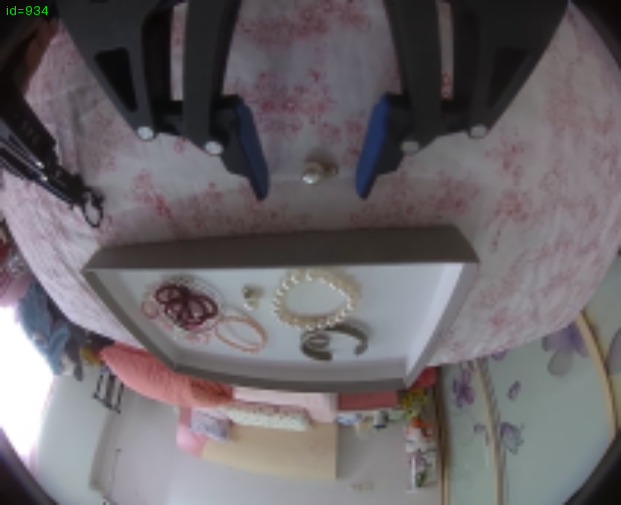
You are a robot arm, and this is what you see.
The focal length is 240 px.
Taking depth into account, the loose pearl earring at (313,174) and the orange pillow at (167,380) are 120.2 cm apart.
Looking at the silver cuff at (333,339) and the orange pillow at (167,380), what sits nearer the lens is the silver cuff.
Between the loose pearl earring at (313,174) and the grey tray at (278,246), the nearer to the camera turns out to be the loose pearl earring.
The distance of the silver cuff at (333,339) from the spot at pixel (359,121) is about 19.4 cm.
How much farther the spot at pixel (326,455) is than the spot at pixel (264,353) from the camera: 111.4 cm.
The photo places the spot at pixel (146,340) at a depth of 23.9 cm.
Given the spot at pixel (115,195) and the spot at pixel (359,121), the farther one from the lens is the spot at pixel (115,195).
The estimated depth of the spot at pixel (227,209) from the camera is 14.2 cm.
